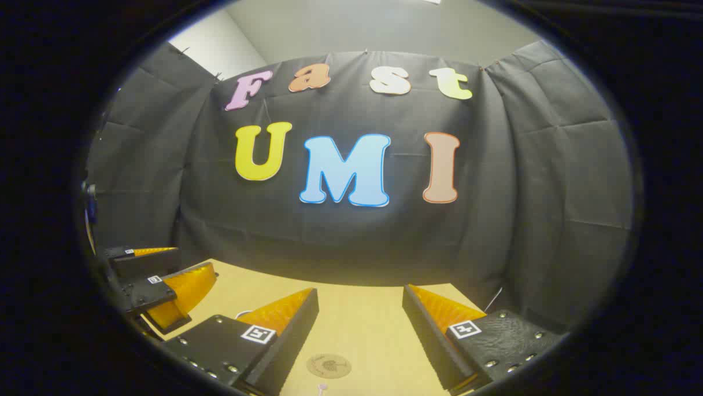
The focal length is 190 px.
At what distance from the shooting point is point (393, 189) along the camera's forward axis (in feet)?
2.26

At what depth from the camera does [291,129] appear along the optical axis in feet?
2.54

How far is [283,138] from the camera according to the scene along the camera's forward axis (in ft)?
2.55

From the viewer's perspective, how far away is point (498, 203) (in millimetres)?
620

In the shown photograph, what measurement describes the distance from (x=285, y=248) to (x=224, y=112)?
936 millimetres

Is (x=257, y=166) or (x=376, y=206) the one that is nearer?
(x=376, y=206)

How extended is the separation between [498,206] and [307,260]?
88.7cm

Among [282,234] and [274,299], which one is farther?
[282,234]

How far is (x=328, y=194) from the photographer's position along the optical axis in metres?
0.75

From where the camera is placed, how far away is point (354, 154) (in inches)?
28.30

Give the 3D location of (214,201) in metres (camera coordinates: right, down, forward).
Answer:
(-0.716, 0.014, 0.773)

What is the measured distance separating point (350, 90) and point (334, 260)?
870 millimetres

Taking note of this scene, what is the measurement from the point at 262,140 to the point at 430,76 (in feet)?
3.02

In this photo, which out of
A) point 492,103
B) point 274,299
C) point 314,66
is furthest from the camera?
point 314,66

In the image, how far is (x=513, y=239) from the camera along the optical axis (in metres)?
0.59

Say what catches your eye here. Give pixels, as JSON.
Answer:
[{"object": "round tan coaster", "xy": [328, 365]}]

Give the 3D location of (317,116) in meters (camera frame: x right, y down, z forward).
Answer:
(-0.155, -0.419, 0.761)

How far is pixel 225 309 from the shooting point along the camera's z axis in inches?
14.34
